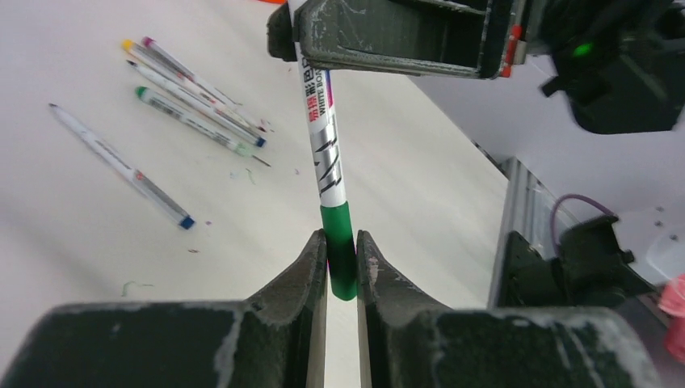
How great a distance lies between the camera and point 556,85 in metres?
0.213

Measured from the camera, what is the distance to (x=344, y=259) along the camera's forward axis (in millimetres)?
134

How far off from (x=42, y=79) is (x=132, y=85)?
2.32 inches

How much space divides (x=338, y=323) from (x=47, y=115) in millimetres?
272

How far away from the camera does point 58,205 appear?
8.96 inches

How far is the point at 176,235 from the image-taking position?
0.261 m

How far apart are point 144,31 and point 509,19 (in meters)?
0.335

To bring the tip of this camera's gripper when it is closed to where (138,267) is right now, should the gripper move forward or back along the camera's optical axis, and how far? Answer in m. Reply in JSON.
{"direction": "forward", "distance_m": 0.088}

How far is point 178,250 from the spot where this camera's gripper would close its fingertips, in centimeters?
16.5

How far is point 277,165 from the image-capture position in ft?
1.132

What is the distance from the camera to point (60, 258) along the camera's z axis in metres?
0.216

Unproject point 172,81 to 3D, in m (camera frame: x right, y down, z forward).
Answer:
(-0.160, -0.104, 0.316)

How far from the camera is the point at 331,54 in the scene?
10.9cm

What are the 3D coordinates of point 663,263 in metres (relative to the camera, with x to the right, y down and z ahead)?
(0.305, 0.066, 0.334)

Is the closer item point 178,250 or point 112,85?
point 178,250

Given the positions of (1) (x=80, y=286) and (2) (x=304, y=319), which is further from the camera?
(1) (x=80, y=286)

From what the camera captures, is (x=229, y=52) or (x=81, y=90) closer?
(x=81, y=90)

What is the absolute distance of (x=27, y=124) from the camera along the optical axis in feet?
0.784

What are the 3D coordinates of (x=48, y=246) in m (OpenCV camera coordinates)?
(-0.186, 0.032, 0.215)

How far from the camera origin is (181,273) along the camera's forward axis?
0.251m

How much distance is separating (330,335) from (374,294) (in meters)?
0.233

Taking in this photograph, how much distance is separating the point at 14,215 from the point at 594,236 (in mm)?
505

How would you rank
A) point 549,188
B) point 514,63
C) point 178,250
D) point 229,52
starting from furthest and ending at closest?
point 549,188 → point 229,52 → point 178,250 → point 514,63

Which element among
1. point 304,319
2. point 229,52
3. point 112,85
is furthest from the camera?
point 229,52

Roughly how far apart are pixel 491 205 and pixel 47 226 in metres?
0.525

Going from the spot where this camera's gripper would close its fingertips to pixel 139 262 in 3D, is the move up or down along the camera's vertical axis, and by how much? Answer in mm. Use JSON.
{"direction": "down", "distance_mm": 28}

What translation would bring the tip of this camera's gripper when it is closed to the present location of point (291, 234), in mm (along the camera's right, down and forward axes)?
(-50, 17, 168)
